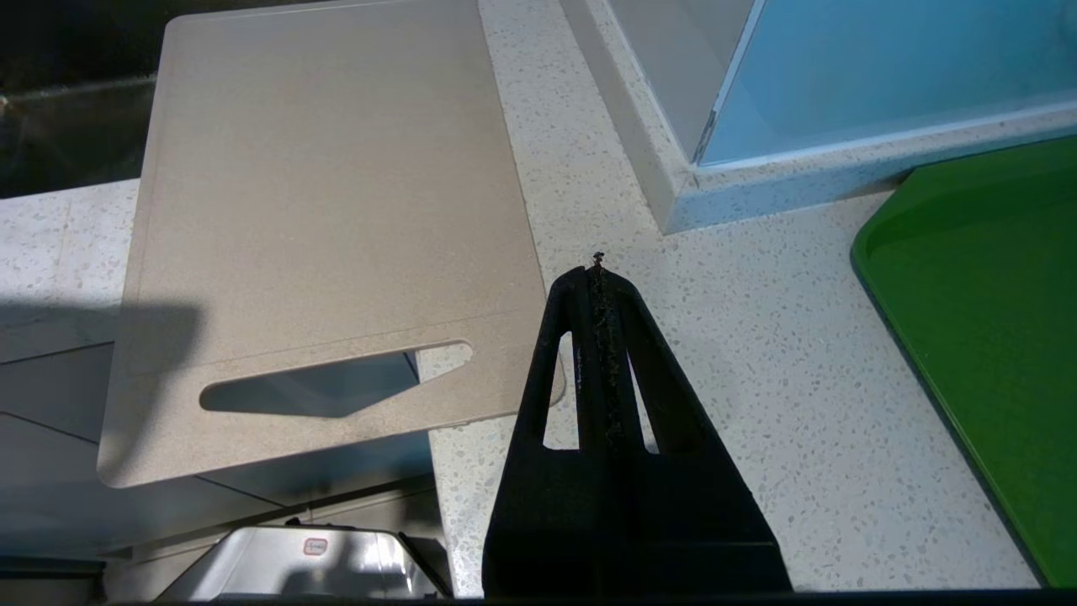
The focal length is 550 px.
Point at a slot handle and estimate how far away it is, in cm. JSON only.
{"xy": [332, 388], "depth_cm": 30.7}
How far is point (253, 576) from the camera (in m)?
0.79
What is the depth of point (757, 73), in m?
0.27
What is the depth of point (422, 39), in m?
0.41
